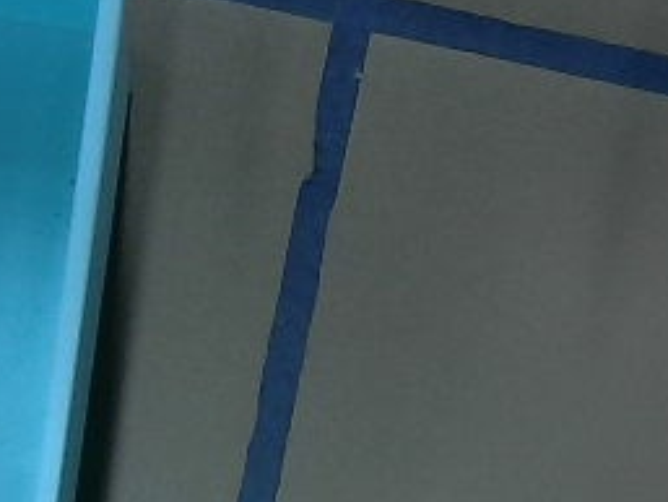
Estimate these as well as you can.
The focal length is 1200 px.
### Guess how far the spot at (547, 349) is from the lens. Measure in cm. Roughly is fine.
About 33 cm from the camera.

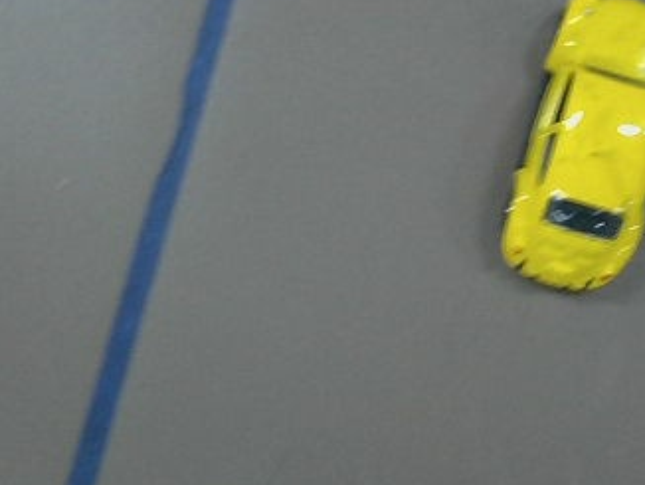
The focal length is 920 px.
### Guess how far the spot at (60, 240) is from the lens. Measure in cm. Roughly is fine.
About 34 cm from the camera.

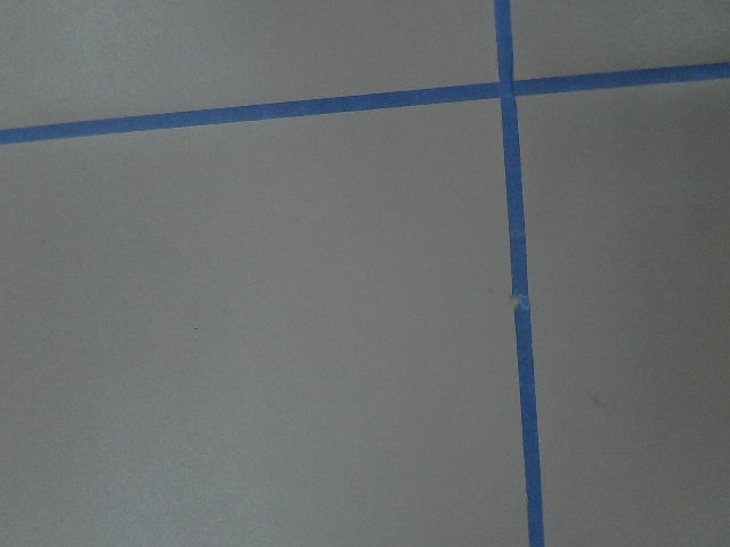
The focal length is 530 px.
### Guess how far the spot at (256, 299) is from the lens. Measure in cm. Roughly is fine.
About 36 cm from the camera.

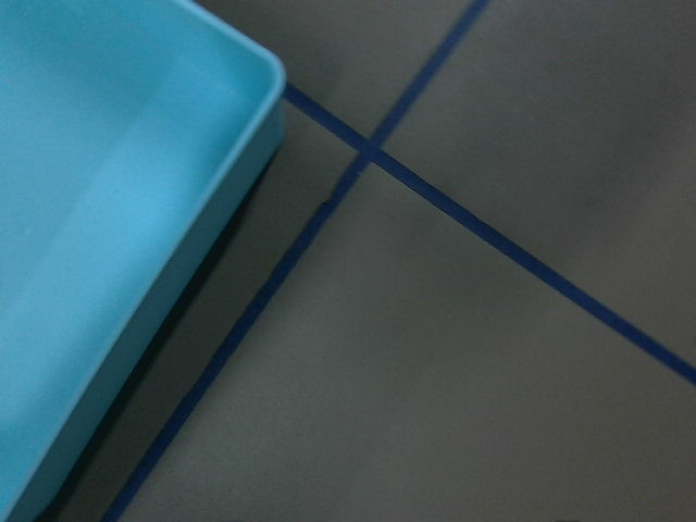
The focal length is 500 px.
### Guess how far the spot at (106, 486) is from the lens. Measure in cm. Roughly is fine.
About 34 cm from the camera.

